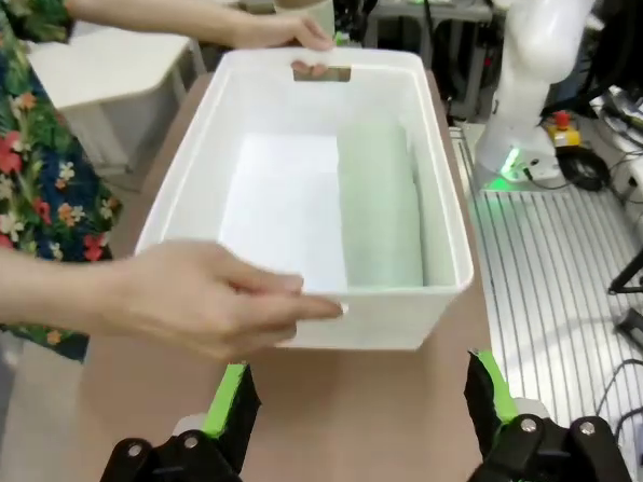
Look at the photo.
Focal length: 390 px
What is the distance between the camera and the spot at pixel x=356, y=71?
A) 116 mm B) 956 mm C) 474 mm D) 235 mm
C) 474 mm
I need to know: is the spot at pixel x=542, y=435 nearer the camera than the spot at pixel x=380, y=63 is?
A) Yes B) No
A) Yes
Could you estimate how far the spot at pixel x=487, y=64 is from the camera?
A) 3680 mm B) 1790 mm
B) 1790 mm
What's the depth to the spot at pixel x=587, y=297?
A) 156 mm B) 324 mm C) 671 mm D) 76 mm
C) 671 mm
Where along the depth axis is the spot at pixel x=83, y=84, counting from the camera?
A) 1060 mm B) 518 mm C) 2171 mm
A) 1060 mm
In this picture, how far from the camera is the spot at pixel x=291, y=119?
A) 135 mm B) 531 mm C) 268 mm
B) 531 mm
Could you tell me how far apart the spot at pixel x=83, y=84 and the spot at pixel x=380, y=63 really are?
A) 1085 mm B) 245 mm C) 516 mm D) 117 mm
A) 1085 mm
